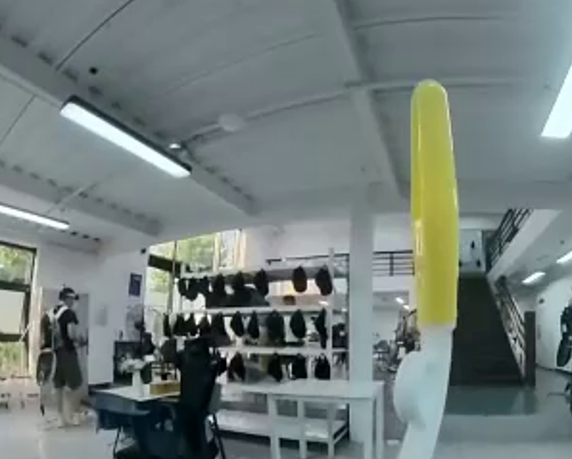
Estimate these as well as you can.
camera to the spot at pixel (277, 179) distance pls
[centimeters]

Approx. 357.6 cm.

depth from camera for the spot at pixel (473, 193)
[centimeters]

Approx. 278.1 cm.

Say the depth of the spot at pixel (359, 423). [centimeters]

Approx. 240.6 cm.

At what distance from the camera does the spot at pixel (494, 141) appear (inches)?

Approx. 85.7 in.

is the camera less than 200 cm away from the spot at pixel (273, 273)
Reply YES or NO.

NO.

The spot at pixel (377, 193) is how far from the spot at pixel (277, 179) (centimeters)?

Approx. 114.8 cm.

